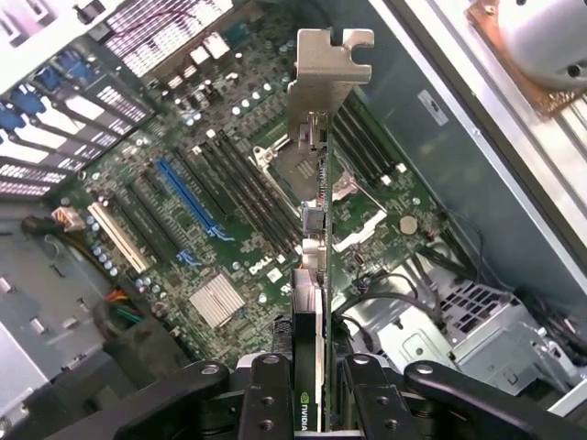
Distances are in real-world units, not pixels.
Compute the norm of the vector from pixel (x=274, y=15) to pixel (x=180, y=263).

~28.1 cm

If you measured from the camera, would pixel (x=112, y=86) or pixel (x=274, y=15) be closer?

pixel (x=112, y=86)

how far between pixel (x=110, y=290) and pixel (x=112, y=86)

~19.9 cm

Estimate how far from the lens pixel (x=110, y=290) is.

~36.6 cm

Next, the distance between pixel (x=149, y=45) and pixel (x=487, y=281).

~44.4 cm

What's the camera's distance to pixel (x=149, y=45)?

~39.0 cm

